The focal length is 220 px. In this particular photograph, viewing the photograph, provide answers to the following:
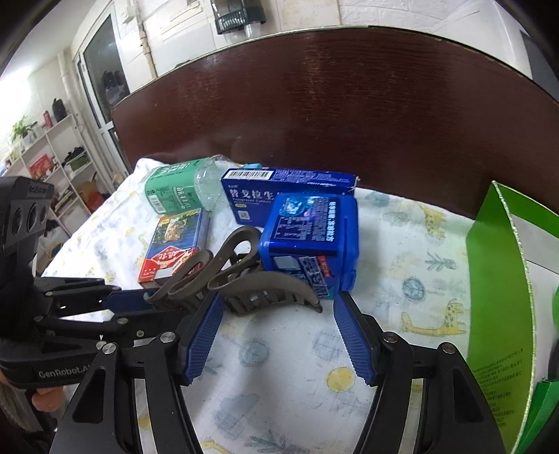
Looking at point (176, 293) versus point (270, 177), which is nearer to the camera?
point (176, 293)

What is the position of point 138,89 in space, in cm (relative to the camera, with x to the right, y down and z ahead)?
(-22.4, -23.9, 22.7)

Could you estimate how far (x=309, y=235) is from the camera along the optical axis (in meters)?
0.12

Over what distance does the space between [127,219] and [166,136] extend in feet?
0.46

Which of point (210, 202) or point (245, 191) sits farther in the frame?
point (210, 202)

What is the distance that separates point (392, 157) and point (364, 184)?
0.04m

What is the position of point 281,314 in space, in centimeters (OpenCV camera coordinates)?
(0.3, 5.2, 14.4)

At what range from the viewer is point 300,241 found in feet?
0.38

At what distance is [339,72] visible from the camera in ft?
0.41

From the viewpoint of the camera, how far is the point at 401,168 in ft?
0.52

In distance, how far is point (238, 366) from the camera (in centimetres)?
12.1

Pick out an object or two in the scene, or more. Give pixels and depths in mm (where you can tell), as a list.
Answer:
- tub [311,244]: 112 mm
- clip [241,276]: 133 mm
- open green carton [500,290]
- dark wooden headboard [349,105]: 143 mm

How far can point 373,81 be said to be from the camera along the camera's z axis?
119 millimetres

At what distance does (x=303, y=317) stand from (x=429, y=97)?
0.19 meters

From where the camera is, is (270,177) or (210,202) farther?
(210,202)

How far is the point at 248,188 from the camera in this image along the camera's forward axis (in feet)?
0.56

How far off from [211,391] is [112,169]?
2.47 metres

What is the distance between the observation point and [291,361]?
11.9cm
